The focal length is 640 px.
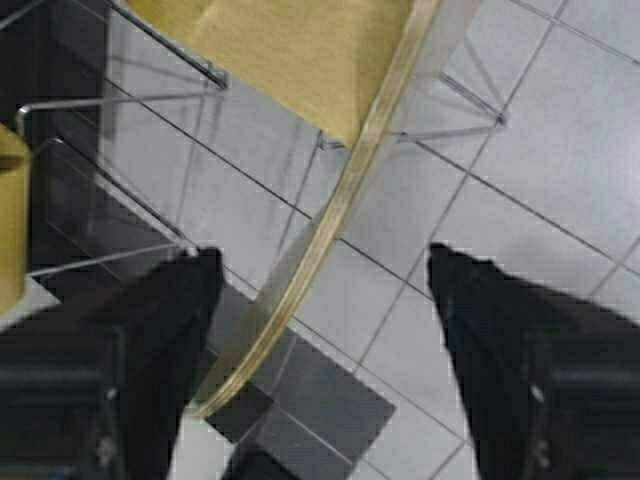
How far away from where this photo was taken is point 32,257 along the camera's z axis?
165.9 centimetres

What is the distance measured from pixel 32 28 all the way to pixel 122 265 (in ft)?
1.990

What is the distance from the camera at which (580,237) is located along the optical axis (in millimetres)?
1044

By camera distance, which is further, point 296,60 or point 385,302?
point 385,302

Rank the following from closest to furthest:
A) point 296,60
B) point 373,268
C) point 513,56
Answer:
point 296,60
point 513,56
point 373,268

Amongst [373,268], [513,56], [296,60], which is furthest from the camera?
[373,268]

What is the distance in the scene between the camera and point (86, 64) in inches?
55.80

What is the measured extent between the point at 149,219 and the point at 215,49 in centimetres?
87.8

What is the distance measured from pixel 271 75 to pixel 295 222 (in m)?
0.610

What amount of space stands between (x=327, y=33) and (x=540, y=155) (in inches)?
18.55

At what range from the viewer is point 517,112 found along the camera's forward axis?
3.293ft

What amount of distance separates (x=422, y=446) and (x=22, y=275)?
892 millimetres

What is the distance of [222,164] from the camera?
134.5 cm

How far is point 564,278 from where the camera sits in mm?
1089

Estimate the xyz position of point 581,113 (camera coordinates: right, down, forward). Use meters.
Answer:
(0.349, -0.165, 0.960)

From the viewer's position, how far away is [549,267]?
1.093 m

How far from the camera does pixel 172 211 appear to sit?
4.880 ft

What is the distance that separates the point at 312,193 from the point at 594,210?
520 millimetres

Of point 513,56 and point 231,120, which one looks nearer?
point 513,56

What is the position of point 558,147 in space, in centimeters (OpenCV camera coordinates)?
(32.7, -11.9, 99.8)

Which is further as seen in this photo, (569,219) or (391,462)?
(391,462)

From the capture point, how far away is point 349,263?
1.300 meters

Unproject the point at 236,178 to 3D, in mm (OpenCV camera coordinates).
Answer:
(-227, -95, 1342)
